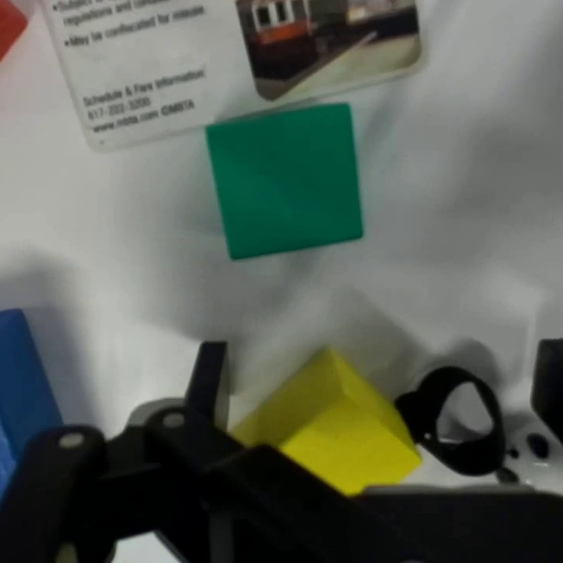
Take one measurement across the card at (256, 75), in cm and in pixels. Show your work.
True span ≈ 8.0 cm
Edges: (65, 75), (398, 75)
Apparent span = 398 − 65 = 333 px
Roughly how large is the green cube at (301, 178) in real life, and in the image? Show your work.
True span ≈ 2.9 cm
Edges: (217, 192), (357, 170)
Apparent span = √((357 − 217)² + (192 − 170)²) = 142 px
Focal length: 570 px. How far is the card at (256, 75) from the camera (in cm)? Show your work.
Depth = focal length × true span / apparent span = 570 × 8.0 / 333 = 13.7 cm
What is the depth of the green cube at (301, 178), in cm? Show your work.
Depth = focal length × true span / apparent span = 570 × 2.9 / 142 = 11.6 cm
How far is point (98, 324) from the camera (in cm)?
15.6
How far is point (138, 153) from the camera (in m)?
0.142
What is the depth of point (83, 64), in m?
0.135
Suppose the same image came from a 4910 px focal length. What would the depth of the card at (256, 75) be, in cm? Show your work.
Depth = focal length × true span / apparent span = 4910 × 8.0 / 333 = 118.0 cm
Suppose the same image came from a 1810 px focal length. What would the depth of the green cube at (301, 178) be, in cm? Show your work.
Depth = focal length × true span / apparent span = 1810 × 2.9 / 142 = 37.0 cm
